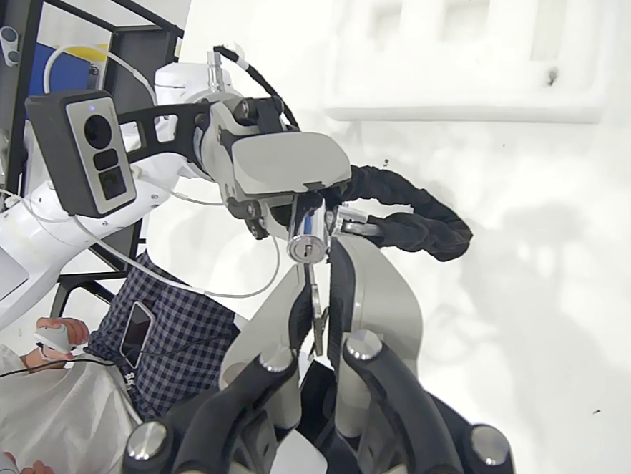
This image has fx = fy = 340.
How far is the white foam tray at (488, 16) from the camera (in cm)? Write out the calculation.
Real size ~ 30.7 cm
Edge pixels: (334, 7), (618, 10)
Apparent size = sqrt((618 - 334)**2 + (10 - 7)**2) = 284 px
Distance = focal length * real size / apparent size = 340 * 30.7 / 284 = 36.8 cm
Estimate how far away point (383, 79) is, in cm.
40.1
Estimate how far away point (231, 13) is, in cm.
55.6
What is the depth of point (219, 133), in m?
0.213
